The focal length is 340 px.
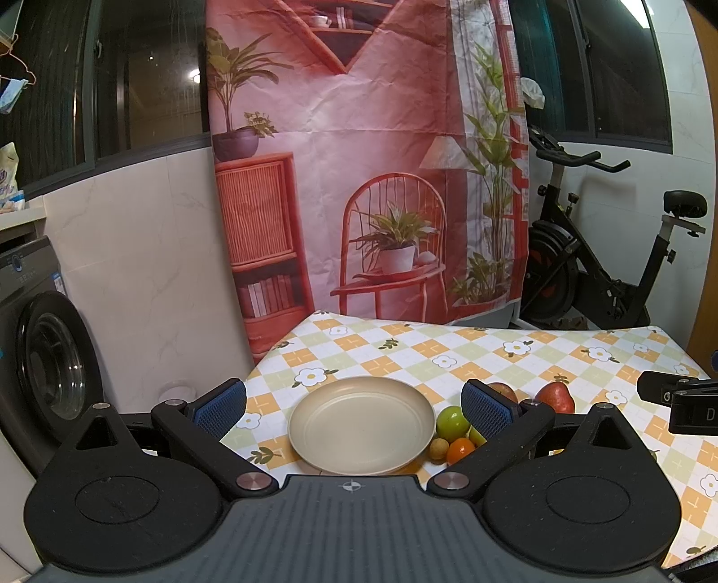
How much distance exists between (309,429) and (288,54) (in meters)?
0.939

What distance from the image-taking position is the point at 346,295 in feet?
3.555

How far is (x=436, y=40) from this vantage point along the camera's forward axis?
898mm

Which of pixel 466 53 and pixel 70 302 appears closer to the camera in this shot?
pixel 70 302

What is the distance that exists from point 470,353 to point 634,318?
3.358 ft

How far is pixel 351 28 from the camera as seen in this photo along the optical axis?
2.563ft

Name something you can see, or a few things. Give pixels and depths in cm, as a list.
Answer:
- cream plate (310, 430): 43.9 cm

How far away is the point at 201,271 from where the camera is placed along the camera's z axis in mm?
1130

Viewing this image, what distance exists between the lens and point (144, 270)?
3.405 ft

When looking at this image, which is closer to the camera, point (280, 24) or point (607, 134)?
point (280, 24)

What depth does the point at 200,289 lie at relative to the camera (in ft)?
3.765

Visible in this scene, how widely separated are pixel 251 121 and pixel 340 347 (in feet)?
2.086

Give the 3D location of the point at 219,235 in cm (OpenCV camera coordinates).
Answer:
(-47.4, -24.1, 111.8)

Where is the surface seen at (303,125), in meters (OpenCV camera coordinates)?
(-0.139, -0.499, 0.841)

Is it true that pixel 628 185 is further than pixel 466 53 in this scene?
Yes

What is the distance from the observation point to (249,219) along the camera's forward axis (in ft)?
2.839

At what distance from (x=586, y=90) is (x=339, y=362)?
1875 mm

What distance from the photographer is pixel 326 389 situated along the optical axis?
499 mm
